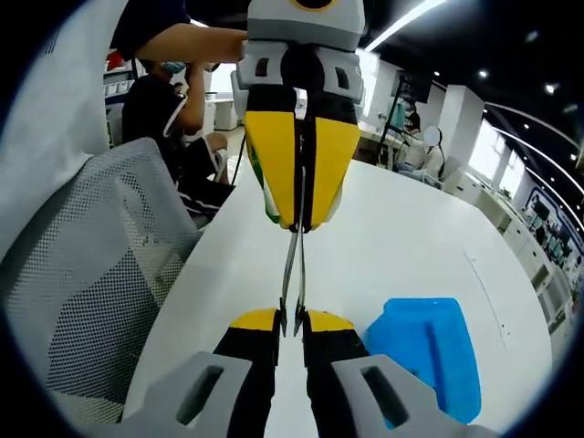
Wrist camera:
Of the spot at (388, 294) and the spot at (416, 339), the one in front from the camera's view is the spot at (416, 339).
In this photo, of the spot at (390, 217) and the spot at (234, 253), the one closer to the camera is the spot at (234, 253).
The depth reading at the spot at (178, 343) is 5.3 in.
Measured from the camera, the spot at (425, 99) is 45.9 in away.
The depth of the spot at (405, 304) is 6.3 in.
